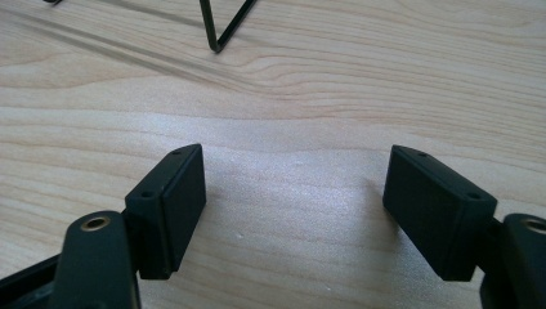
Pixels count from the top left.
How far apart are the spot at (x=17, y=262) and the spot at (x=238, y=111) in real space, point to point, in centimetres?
9.6 cm
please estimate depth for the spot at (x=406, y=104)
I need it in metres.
0.128 m
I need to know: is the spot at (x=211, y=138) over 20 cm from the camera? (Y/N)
N
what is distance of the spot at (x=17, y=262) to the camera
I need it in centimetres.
9.5 cm
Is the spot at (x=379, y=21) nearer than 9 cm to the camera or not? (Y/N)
N
